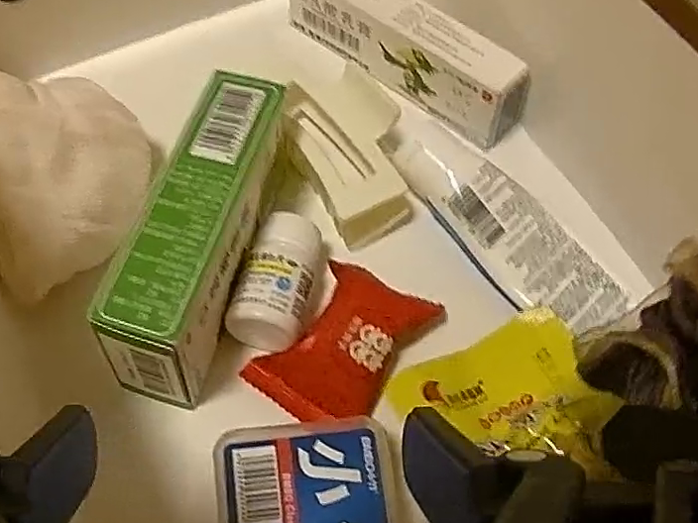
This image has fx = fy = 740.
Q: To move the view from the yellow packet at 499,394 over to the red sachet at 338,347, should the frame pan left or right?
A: Left.
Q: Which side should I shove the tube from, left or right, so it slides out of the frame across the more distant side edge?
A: Right.
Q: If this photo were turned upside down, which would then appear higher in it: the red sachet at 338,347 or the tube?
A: The red sachet.
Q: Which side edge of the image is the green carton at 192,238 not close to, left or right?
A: Right.
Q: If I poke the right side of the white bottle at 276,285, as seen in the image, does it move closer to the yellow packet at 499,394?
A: No.
